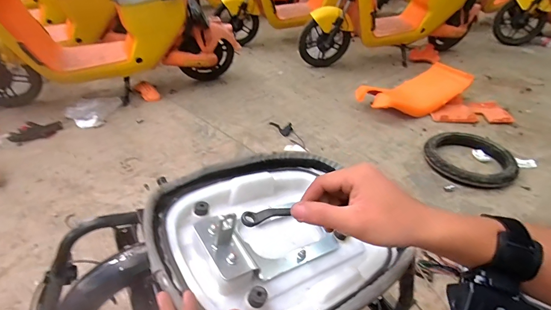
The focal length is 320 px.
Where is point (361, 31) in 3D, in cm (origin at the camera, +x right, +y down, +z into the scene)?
(52.6, -75.3, 194.1)

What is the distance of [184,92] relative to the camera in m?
1.944

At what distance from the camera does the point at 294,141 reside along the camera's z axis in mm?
1549

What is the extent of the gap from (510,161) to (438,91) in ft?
1.590

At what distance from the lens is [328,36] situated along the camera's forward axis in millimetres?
1990

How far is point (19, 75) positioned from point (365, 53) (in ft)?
6.636

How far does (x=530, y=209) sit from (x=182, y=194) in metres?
1.330

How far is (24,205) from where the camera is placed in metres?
1.200

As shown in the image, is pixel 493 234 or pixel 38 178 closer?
pixel 493 234

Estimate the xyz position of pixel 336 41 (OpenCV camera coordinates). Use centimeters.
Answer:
(38.8, -71.8, 201.9)

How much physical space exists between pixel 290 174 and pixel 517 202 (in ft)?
3.708

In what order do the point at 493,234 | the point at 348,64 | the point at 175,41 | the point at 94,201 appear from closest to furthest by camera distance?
the point at 493,234 < the point at 94,201 < the point at 175,41 < the point at 348,64

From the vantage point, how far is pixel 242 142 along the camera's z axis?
5.094ft

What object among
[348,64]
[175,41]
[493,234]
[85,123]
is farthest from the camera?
[348,64]

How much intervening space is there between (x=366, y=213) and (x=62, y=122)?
1.803m

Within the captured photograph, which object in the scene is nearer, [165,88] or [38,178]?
[38,178]

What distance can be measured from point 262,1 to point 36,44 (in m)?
1.380

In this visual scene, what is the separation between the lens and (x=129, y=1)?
1546mm

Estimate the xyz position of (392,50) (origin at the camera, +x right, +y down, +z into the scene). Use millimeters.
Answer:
(778, -696, 2116)

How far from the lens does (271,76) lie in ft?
6.894

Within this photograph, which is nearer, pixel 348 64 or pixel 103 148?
pixel 103 148

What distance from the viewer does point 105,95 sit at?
192.7 centimetres

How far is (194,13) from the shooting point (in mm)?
1682
